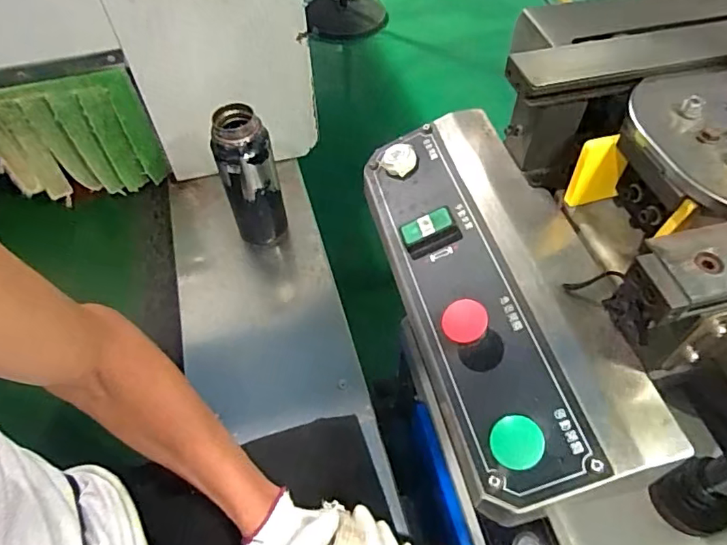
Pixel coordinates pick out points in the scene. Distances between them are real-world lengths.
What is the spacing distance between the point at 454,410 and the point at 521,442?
73mm

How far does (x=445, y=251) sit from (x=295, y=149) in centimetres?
51.0

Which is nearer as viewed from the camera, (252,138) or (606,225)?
(606,225)

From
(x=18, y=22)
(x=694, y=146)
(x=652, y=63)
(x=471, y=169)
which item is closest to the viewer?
(x=694, y=146)

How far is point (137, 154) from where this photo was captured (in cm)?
90.6

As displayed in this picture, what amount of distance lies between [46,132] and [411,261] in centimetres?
66.1

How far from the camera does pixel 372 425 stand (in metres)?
0.69

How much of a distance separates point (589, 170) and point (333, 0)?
2.37 meters

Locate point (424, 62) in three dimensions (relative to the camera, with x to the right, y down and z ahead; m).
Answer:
(0.265, -0.908, 2.290)

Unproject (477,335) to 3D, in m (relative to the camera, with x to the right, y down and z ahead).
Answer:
(0.098, 0.054, 0.454)

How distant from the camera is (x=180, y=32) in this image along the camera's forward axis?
0.76m

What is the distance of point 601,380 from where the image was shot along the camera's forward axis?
1.381 feet

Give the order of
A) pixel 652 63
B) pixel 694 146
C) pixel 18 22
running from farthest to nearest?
1. pixel 18 22
2. pixel 652 63
3. pixel 694 146

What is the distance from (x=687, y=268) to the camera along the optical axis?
0.35 meters

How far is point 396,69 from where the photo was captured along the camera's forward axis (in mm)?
2323

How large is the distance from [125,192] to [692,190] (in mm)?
863

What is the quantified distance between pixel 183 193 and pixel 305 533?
2.166 feet

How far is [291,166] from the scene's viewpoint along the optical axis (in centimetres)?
99.3

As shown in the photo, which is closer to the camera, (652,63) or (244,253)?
(652,63)

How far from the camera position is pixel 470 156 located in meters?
0.60

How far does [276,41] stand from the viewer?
2.633ft

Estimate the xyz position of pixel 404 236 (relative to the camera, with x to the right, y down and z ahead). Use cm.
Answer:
(4.2, -3.7, 54.5)

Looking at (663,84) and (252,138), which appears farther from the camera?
(252,138)
